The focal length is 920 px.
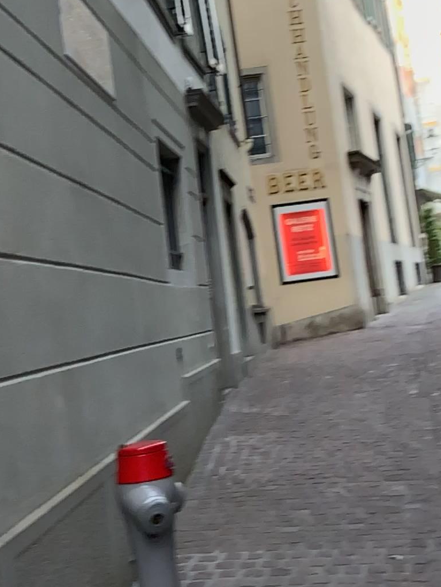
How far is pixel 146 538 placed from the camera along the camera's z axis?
338 cm

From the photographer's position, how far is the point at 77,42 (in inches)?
185

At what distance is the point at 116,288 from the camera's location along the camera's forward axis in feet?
16.0

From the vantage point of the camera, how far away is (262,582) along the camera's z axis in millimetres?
4062

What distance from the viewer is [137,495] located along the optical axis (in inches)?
131

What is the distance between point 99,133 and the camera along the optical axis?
489 centimetres

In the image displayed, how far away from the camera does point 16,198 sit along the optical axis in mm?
3415

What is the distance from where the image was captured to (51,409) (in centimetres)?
349
